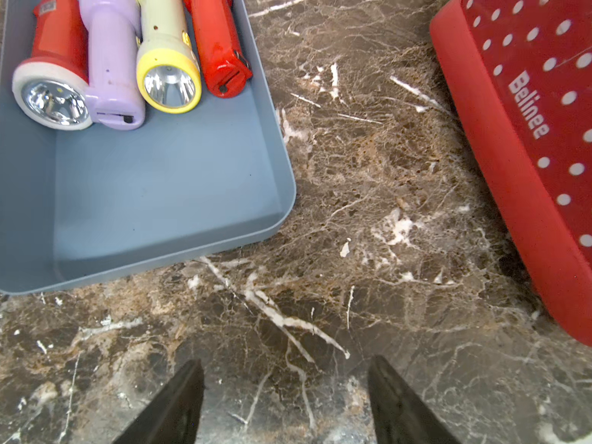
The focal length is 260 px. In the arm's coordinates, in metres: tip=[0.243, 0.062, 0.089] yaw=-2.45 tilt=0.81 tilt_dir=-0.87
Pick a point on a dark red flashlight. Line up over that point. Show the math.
Dark red flashlight: at (226, 67)
Where the gripper would land: (286, 352)
Error right in the picture: about -0.049 m
Error up in the picture: about 0.192 m
Picture right, in the arm's axes = (cos(yaw), sin(yaw)) = (cos(-2.45), sin(-2.45)) = (-0.770, -0.638)
Picture up, in the arm's axes = (-sin(yaw), cos(yaw)) = (0.638, -0.770)
Move = error right * picture right + error up * picture up = -0.049 * (-0.770, -0.638) + 0.192 * (0.638, -0.770) = (0.160, -0.117) m
Goal = tip + move = (0.243, 0.062) + (0.160, -0.117) = (0.403, -0.055) m
Length of the move = sqrt(0.160^2 + (-0.117)^2) = 0.198 m
Lined up already (within 0.02 m)? 0.198 >= 0.02, so no
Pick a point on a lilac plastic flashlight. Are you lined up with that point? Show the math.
Lilac plastic flashlight: at (115, 102)
Where the gripper would land: (286, 352)
Error right in the picture: about -0.125 m
Error up in the picture: about 0.155 m
Picture right, in the arm's axes = (cos(yaw), sin(yaw)) = (cos(-2.45), sin(-2.45)) = (-0.770, -0.638)
Picture up, in the arm's axes = (-sin(yaw), cos(yaw)) = (0.638, -0.770)
Move = error right * picture right + error up * picture up = -0.125 * (-0.770, -0.638) + 0.155 * (0.638, -0.770) = (0.195, -0.040) m
Goal = tip + move = (0.243, 0.062) + (0.195, -0.040) = (0.438, 0.022) m
Length of the move = sqrt(0.195^2 + (-0.040)^2) = 0.199 m
Lined up (within 0.02 m)? 0.199 >= 0.02, so no
